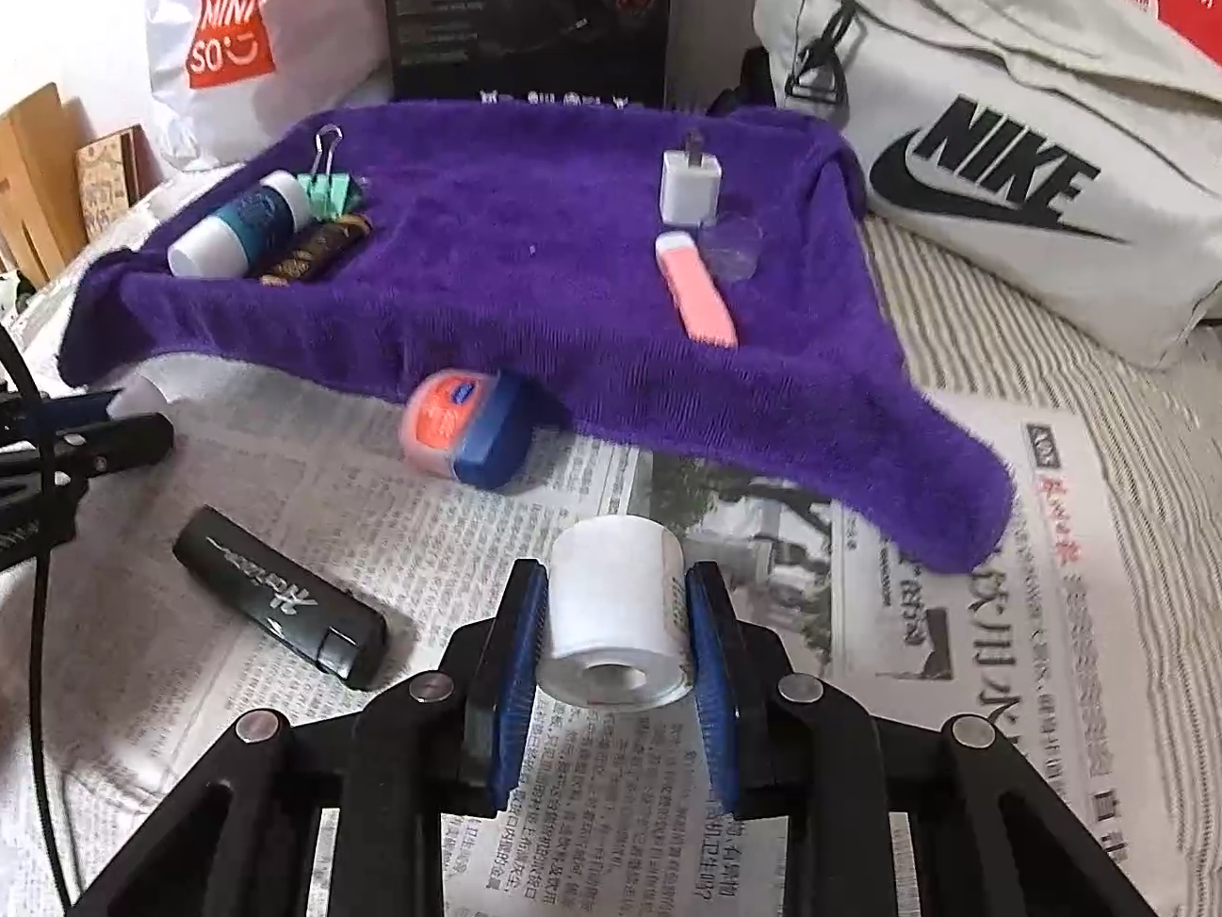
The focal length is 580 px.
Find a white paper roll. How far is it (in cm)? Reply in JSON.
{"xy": [616, 610], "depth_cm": 9.8}
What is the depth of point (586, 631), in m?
0.10
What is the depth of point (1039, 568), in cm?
14.5
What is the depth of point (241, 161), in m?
0.36
